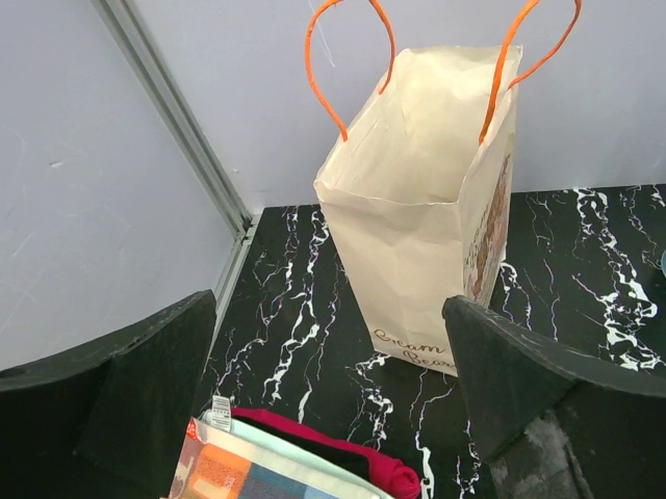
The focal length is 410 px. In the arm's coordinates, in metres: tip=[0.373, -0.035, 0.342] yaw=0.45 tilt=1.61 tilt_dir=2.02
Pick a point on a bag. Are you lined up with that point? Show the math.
Bag: at (412, 187)
Where the gripper would land, going straight down: below the image
Gap right in the image: about 0.050 m
Gap up in the image: about 0.327 m
Image right, in the arm's axes = (cos(yaw), sin(yaw)) = (cos(0.45), sin(0.45)) = (0.900, 0.435)
Image up, in the arm's axes = (-sin(yaw), cos(yaw)) = (-0.435, 0.900)
Move = gap right * image right + gap up * image up = 0.050 * (0.900, 0.435) + 0.327 * (-0.435, 0.900) = (-0.097, 0.316) m
Target = tip + move = (0.373, -0.035) + (-0.097, 0.316) = (0.276, 0.281) m
Length of the move = sqrt((-0.097)^2 + 0.316^2) = 0.331 m
Lined up (within 0.02 m)? 0.331 >= 0.02, so no
